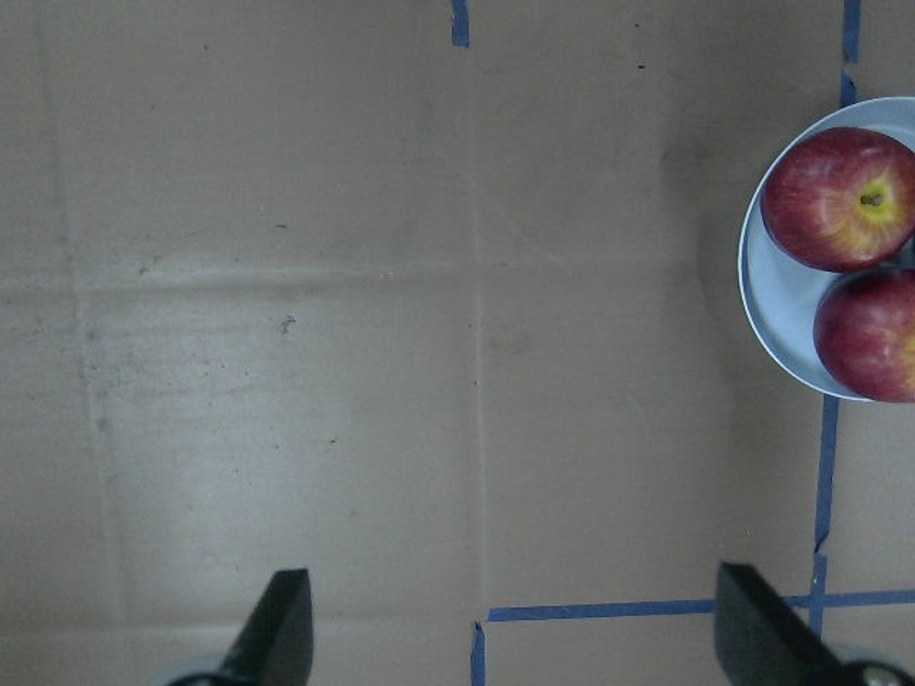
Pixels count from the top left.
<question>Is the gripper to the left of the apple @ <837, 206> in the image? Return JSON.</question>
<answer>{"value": true}</answer>
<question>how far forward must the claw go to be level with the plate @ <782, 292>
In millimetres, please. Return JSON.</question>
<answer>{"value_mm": 267}</answer>
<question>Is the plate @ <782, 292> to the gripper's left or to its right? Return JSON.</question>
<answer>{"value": "right"}</answer>
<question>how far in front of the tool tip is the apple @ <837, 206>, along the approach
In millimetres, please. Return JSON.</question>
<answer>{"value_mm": 200}</answer>
